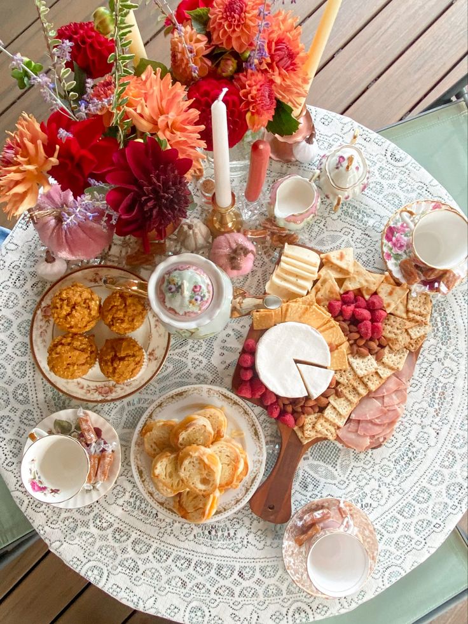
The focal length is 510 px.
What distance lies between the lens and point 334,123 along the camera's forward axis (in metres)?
1.21

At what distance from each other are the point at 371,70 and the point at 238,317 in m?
1.21

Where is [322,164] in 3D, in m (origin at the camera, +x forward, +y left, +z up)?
(1.13, -0.20, 0.33)

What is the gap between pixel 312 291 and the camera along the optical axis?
1.09m

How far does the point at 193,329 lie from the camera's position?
0.85 meters

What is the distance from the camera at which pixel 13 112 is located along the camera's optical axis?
1829 mm

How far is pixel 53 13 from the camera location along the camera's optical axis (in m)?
1.80

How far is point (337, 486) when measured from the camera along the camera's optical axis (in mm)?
1072

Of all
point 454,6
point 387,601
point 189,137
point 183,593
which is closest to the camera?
point 189,137

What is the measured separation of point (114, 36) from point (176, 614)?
1031mm

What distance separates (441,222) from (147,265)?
647mm

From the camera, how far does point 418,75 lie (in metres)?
1.75

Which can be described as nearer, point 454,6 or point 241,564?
point 241,564

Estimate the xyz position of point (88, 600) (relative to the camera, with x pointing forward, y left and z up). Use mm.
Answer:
(1602, 460, -913)

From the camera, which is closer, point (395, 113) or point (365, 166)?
point (365, 166)

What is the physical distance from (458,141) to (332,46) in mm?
655

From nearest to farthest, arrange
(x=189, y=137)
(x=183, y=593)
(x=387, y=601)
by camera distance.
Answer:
(x=189, y=137) → (x=183, y=593) → (x=387, y=601)

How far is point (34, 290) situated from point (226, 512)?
63 centimetres

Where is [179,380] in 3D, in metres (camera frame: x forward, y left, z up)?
(1.11, 0.12, -0.15)

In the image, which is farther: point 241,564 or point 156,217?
point 241,564

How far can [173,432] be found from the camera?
1.02 metres

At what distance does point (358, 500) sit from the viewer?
42.0 inches

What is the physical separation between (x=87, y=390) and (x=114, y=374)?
0.30 feet
